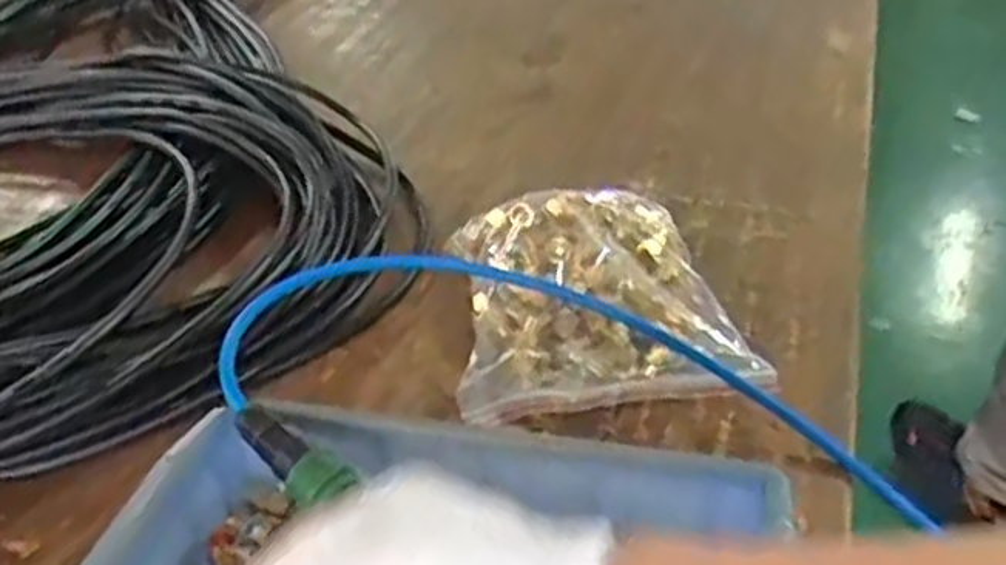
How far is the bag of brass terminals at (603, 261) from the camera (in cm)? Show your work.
Endpoints: (460, 378), (777, 376)
Real span ≈ 21.6 cm
Apparent span = √((777 − 460)² + (378 − 376)²) = 317 px
Focal length ≈ 1040 px
Depth = focal length × real span ÷ apparent span = 1040 × 21.6 ÷ 317 = 70.9 cm
